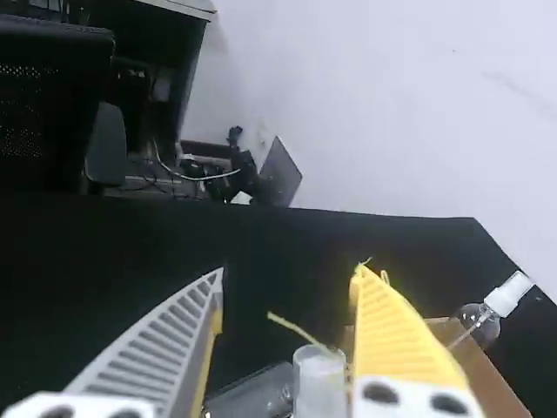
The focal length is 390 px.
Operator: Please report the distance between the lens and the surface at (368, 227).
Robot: 629mm
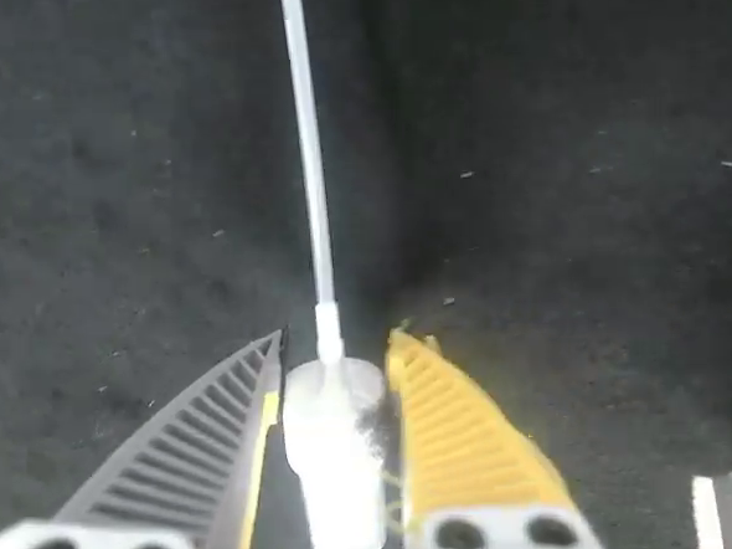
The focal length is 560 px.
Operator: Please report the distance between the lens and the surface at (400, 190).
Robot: 137mm
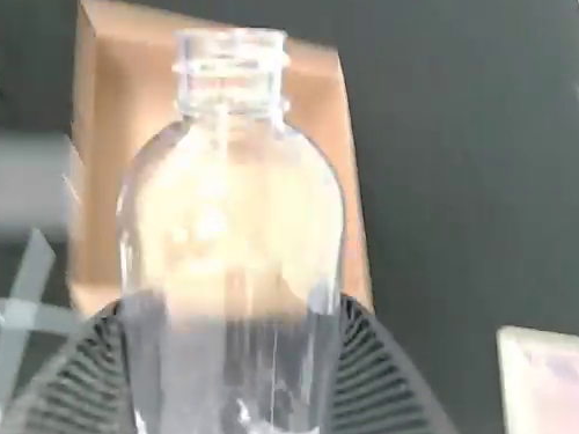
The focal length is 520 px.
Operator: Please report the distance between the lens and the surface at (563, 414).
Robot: 381mm
